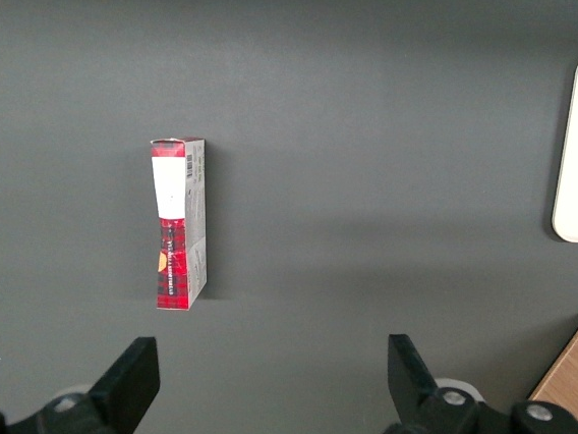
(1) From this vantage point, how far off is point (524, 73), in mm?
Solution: 507 millimetres
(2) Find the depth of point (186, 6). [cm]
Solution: 49.8 centimetres
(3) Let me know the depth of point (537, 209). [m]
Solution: 0.544 metres
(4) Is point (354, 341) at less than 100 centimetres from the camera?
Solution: yes
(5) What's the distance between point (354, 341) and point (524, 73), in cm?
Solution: 43.8 centimetres
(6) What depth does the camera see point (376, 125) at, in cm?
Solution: 52.4 centimetres
